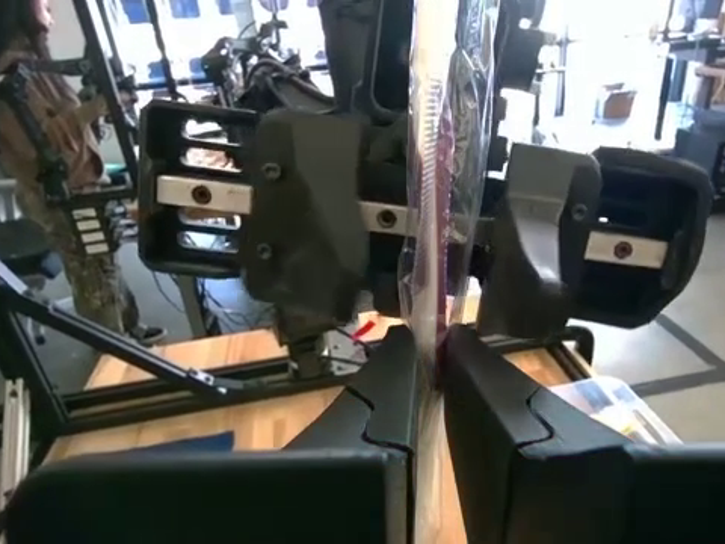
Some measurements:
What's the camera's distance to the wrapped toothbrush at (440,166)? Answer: 9.7cm from the camera.
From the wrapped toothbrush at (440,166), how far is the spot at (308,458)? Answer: Looks like 7.4cm.
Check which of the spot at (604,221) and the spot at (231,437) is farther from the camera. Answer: The spot at (231,437) is the more distant one.
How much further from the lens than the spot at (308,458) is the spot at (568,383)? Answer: 63.8cm more distance.
